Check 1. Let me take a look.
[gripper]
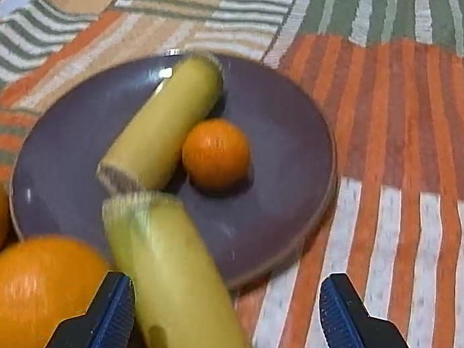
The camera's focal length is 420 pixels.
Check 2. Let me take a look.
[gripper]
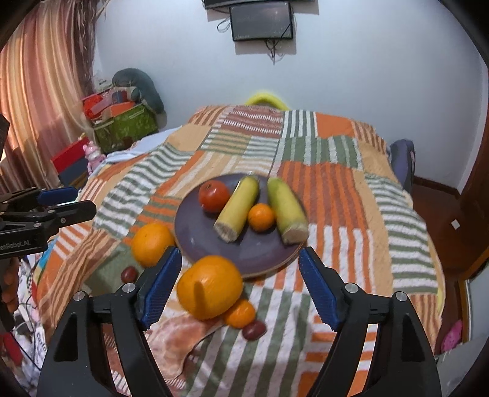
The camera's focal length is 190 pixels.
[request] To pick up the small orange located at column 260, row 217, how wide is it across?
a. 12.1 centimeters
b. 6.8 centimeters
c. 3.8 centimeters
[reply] c
